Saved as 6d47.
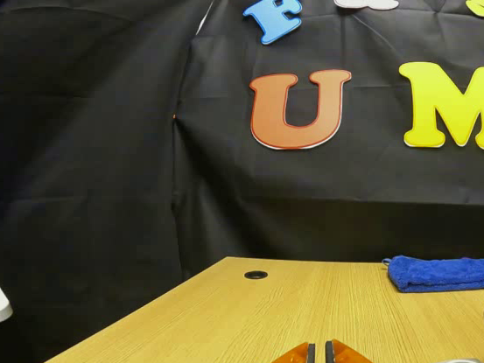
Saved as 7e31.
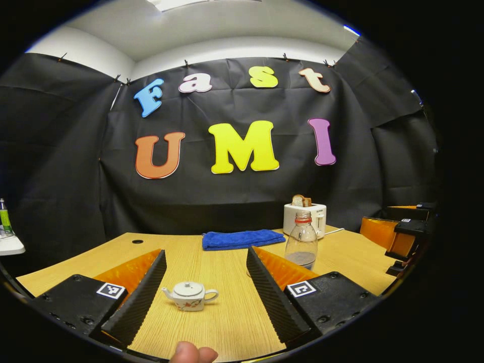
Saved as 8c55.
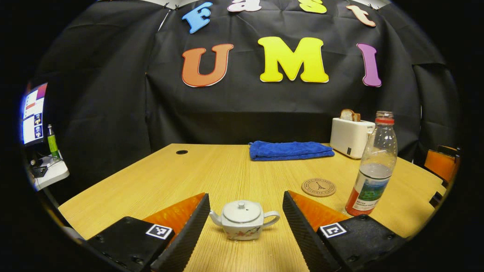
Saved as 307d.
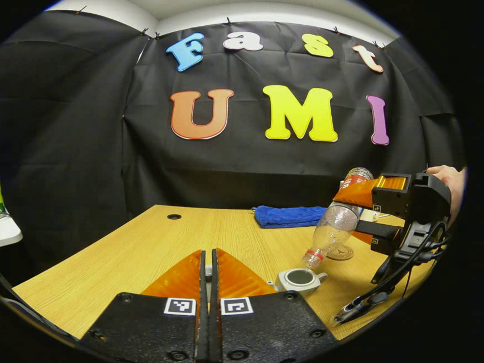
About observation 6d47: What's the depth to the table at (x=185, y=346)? Approximately 293 mm.
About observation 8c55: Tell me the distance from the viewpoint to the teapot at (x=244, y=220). 156 mm, roughly.
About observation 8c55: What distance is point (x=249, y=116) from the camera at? Maybe 715 mm.
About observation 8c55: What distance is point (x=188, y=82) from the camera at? The depth is 747 mm.
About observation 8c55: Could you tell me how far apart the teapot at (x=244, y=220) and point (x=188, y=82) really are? Approximately 808 mm.
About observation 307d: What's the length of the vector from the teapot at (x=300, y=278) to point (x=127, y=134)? Around 962 mm, point to point.
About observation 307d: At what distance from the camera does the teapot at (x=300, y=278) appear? Approximately 214 mm.
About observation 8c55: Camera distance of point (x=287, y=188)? The camera is 328 mm from point (x=287, y=188).
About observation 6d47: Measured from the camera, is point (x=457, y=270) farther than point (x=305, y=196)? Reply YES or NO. NO
